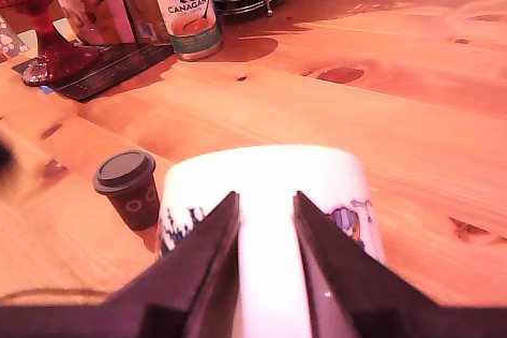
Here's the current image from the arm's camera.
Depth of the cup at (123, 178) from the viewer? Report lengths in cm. 27.4 centimeters.
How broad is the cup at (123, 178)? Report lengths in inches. 1.2 inches.
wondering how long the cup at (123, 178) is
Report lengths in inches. 1.8 inches.
